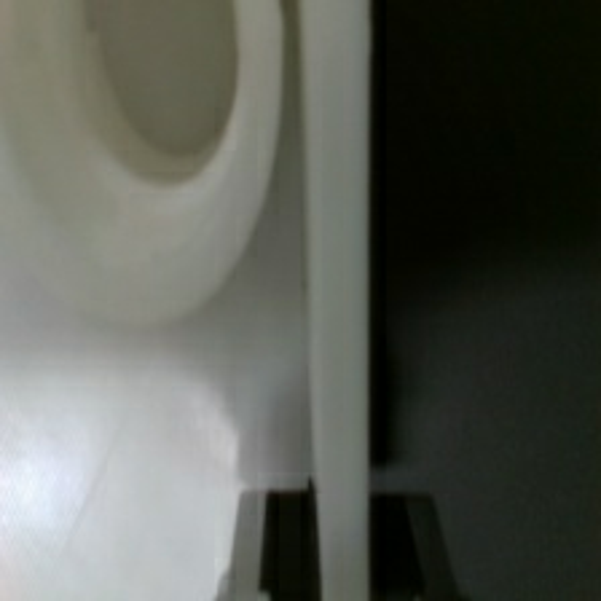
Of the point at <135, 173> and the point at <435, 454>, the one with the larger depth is the point at <435, 454>.
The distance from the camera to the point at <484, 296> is 8.7 centimeters.
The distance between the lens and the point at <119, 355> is 8.5 centimeters.
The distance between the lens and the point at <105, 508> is 8.9 centimeters.
